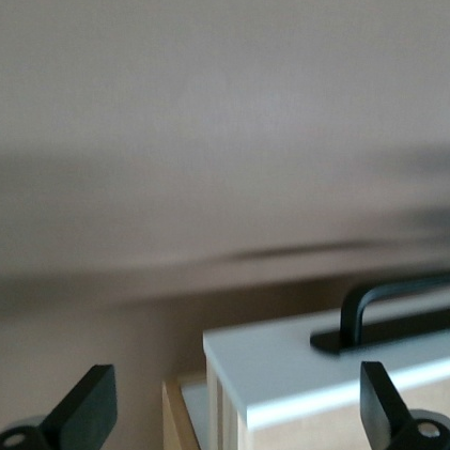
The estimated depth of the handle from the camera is 23.7 centimetres.
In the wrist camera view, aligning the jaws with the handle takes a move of 6.5 centimetres right and 0.9 centimetres up.
